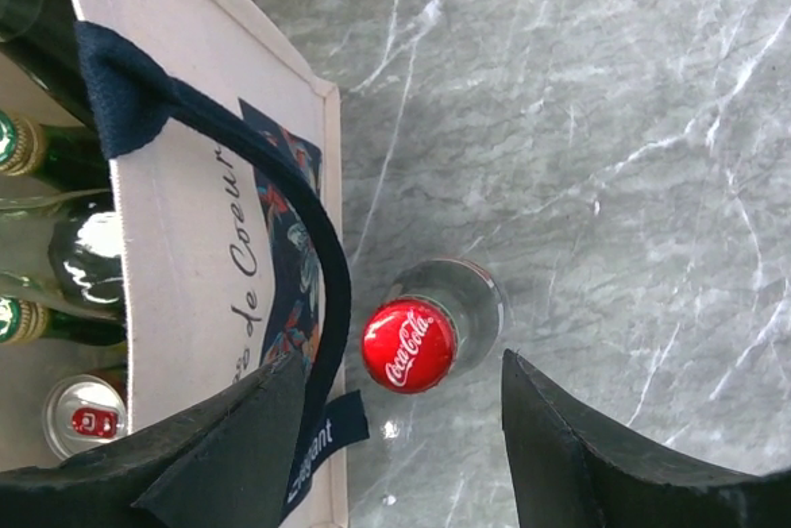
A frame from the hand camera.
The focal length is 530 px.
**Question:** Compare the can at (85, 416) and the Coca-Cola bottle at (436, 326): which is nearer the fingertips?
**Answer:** The Coca-Cola bottle

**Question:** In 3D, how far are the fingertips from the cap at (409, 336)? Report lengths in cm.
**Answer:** 0.9 cm

